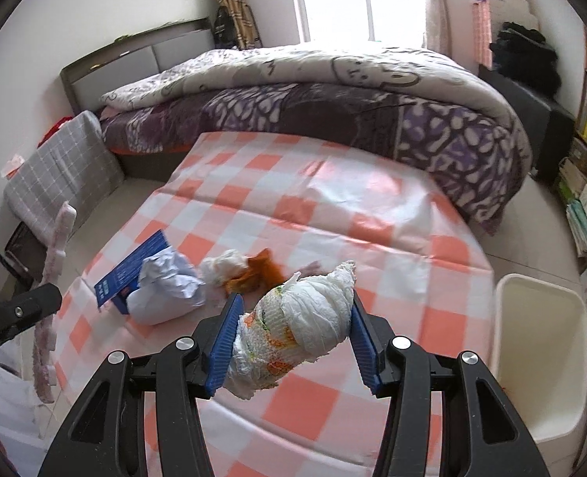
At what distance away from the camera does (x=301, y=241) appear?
1.046 ft

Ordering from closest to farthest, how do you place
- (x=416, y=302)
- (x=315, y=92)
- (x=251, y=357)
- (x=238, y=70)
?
1. (x=251, y=357)
2. (x=416, y=302)
3. (x=315, y=92)
4. (x=238, y=70)

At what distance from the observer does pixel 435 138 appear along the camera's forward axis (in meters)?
0.385

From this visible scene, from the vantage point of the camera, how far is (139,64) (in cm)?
117.8

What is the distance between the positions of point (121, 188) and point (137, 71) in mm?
976

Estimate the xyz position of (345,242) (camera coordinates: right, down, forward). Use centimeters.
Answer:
(6.6, 0.5, 30.6)

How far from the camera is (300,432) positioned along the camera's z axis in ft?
0.559

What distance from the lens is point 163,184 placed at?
101.5 cm

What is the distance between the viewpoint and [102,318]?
10.70 inches

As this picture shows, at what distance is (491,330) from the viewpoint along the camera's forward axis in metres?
0.192

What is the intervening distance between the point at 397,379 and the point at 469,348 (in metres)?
0.212

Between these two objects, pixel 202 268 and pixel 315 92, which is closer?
pixel 202 268

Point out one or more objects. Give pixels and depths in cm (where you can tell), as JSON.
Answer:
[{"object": "white trash bin", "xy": [537, 358]}, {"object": "orange peel", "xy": [259, 274], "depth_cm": 25.9}, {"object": "purple patterned quilt", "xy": [333, 95], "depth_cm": 46.0}, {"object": "crumpled white bag", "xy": [165, 292], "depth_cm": 22.3}, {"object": "crumpled white paper wad", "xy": [302, 311], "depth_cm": 9.8}, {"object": "small white tissue", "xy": [222, 266], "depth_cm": 26.9}]

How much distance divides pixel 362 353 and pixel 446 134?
1.531 ft

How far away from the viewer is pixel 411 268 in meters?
0.266

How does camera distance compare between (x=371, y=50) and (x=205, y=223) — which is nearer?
(x=205, y=223)

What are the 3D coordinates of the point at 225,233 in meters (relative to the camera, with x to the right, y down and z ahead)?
(-0.100, -0.007, 0.348)

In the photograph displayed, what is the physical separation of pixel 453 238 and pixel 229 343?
0.314m
